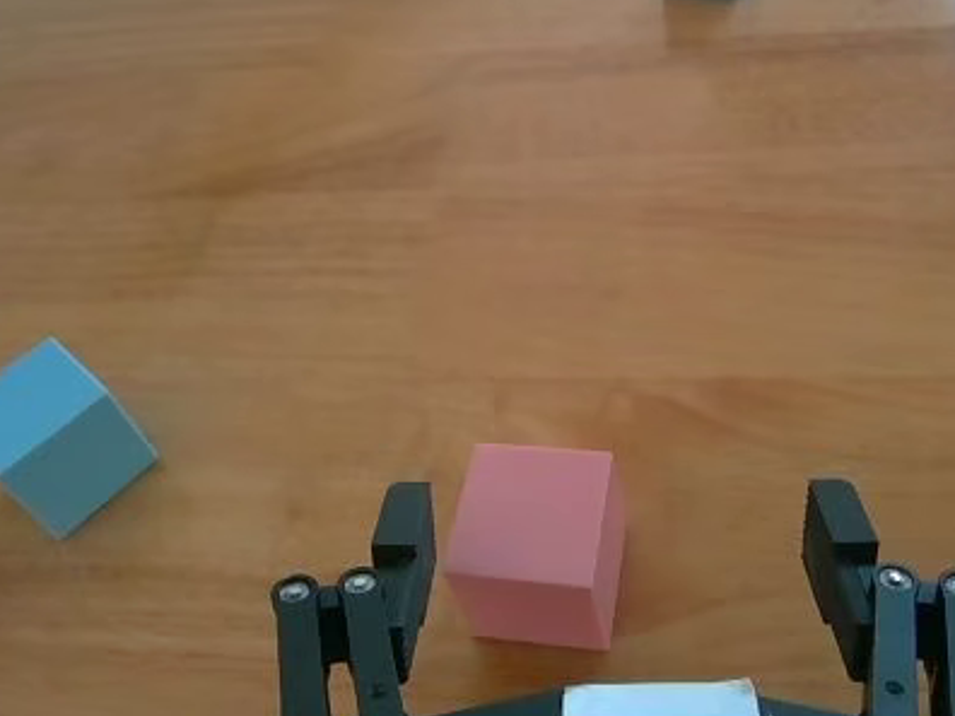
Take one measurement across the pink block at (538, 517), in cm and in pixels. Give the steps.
Actual size: about 4.2 cm
Edges: (524, 643), (547, 446)
Size in the image = sqrt((547 - 524)^2 + (643 - 446)^2) = 198 px
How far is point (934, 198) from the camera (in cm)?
27.5
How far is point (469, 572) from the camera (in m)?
0.18
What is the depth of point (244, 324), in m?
0.28
